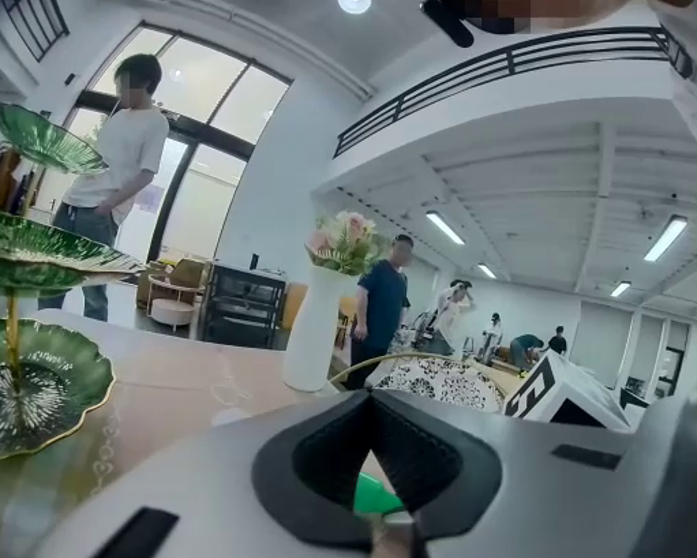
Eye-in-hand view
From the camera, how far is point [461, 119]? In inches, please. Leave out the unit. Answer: 52.7
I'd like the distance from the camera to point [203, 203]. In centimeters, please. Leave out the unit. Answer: 292.2
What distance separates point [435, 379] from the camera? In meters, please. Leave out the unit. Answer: 0.526
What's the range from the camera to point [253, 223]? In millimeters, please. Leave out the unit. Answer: 3199
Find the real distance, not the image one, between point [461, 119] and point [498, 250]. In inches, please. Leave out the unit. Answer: 143.8
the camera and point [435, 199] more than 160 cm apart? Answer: Yes.
